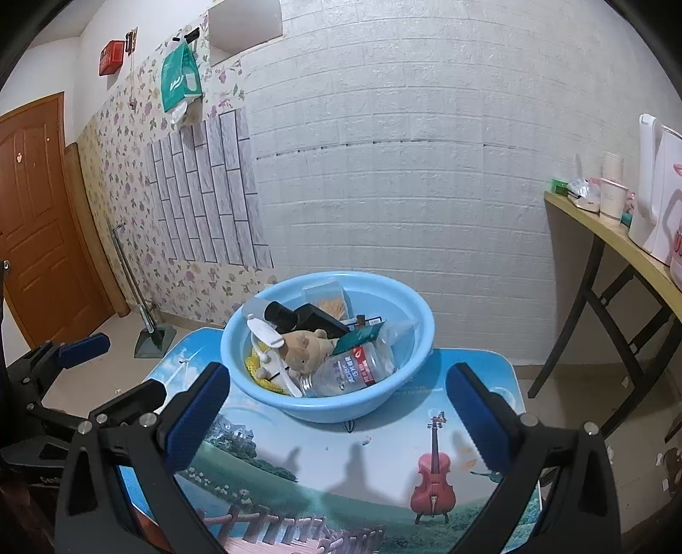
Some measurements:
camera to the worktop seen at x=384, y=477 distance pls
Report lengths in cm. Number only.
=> 21.2
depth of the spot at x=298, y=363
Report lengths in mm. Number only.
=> 255
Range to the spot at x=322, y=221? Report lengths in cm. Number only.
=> 79.2
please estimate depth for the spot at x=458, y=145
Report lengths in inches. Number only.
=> 21.8
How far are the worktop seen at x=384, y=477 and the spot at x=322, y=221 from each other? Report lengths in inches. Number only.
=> 28.0
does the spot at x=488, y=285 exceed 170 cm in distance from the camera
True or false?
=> false
